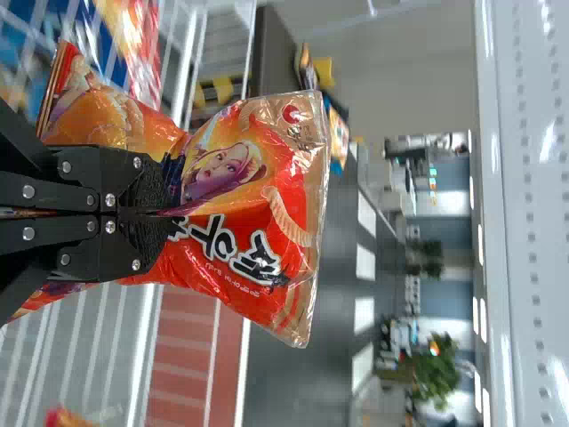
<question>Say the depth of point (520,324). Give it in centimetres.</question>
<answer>25.1</answer>
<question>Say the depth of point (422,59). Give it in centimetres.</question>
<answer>146.5</answer>
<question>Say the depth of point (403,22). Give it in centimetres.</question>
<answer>136.4</answer>
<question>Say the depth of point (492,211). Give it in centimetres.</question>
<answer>27.6</answer>
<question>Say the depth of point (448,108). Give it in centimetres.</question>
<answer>169.9</answer>
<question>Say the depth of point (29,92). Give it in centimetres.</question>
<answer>35.9</answer>
